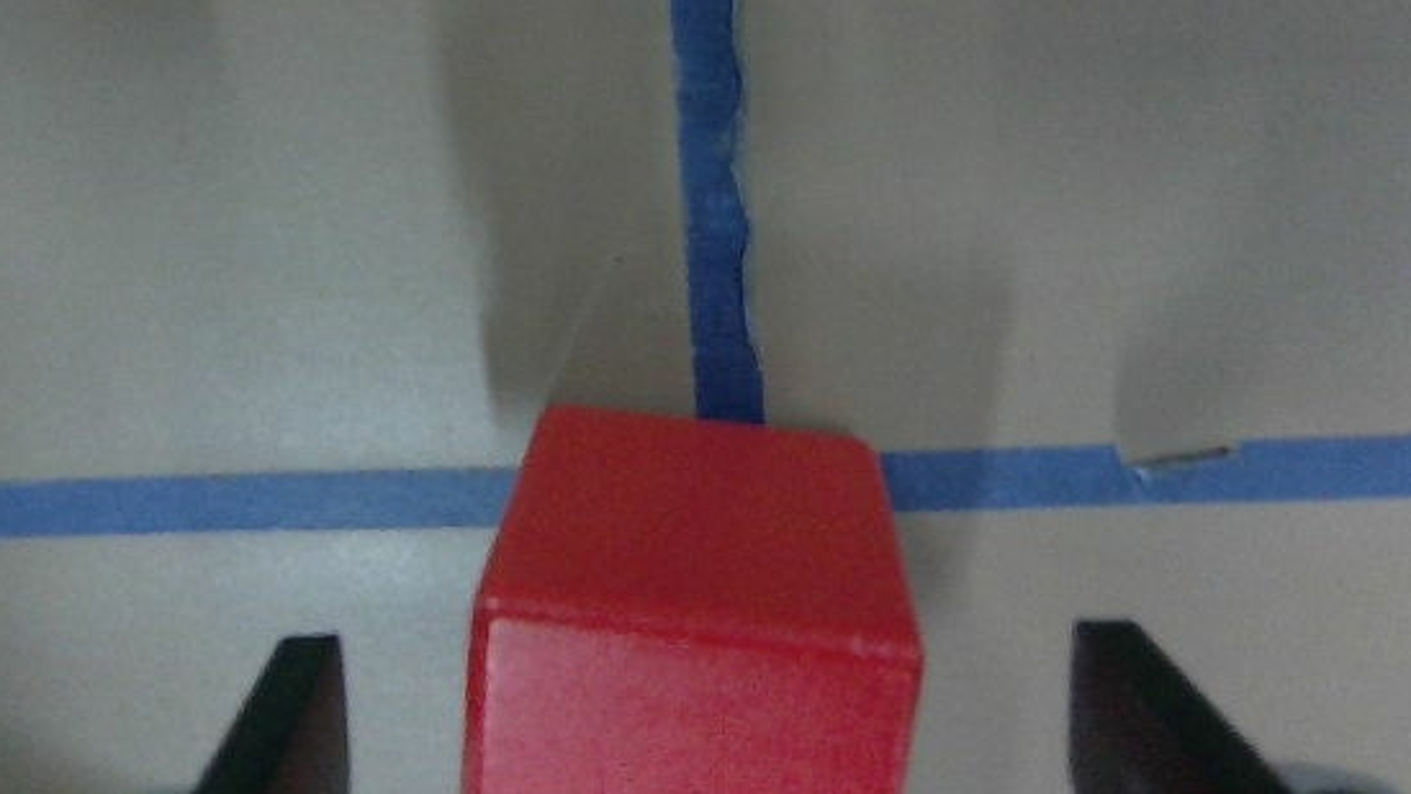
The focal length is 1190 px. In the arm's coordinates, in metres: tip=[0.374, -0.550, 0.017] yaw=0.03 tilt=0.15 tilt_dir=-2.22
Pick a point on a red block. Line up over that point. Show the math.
Red block: at (700, 635)
Spot straight below the gripper: (700, 656)
Offset right in the picture ≈ 0.002 m
Offset up in the picture ≈ 0.020 m
Picture right, in the arm's axes = (cos(yaw), sin(yaw)) = (cos(0.03), sin(0.03)) = (1.000, 0.030)
Picture up, in the arm's axes = (-sin(yaw), cos(yaw)) = (-0.030, 1.000)
Move = offset right * picture right + offset up * picture up = 0.002 * (1.000, 0.030) + 0.020 * (-0.030, 1.000) = (0.001, 0.020) m
Goal = tip + move = (0.374, -0.550) + (0.001, 0.020) = (0.375, -0.530) m
Distance to move = sqrt(0.001^2 + 0.020^2) = 0.02002 m
Already lined up (within 0.02 m)? 0.02002 >= 0.02, so no
